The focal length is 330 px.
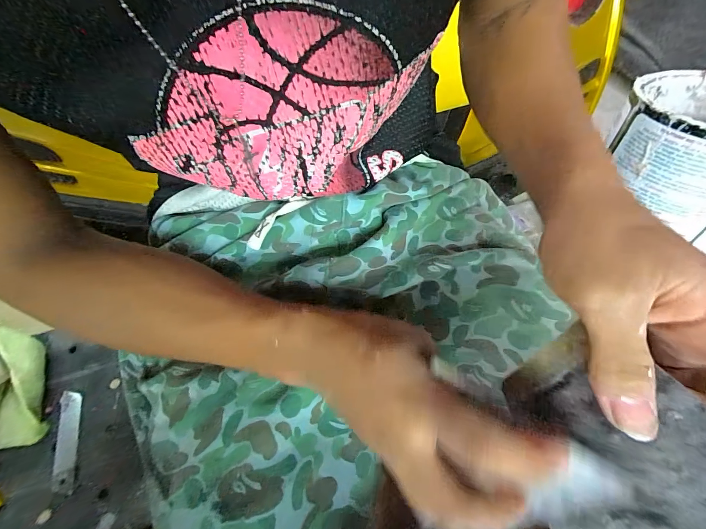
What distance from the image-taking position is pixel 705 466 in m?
0.129

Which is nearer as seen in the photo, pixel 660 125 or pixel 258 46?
pixel 258 46

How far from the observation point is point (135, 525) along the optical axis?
0.305 metres

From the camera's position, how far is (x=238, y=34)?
6.89 inches

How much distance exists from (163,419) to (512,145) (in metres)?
0.333

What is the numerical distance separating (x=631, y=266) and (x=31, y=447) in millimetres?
525

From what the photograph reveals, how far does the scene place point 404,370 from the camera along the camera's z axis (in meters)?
0.189

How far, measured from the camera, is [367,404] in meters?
0.193

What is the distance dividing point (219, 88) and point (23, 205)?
0.224m

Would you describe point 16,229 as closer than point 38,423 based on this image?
Yes

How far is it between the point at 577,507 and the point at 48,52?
1.202 ft

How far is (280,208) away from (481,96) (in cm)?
19.9

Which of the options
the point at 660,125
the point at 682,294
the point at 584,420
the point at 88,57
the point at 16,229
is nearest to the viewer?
the point at 682,294

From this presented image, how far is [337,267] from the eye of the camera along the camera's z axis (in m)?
0.275

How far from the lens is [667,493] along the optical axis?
13.8 centimetres

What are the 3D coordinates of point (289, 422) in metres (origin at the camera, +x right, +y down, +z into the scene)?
(-0.047, 0.117, 0.244)

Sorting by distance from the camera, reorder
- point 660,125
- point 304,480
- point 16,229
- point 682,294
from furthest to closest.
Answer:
1. point 660,125
2. point 16,229
3. point 304,480
4. point 682,294

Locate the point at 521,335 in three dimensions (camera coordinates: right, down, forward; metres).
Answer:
(0.142, 0.060, 0.277)

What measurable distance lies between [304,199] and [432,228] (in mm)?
127

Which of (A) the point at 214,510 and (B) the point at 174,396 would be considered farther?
(B) the point at 174,396

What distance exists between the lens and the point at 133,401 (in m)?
0.321

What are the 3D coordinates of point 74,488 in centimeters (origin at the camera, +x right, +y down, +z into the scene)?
(-27.3, 22.0, 32.3)

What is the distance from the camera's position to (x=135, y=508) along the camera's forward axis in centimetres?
31.1
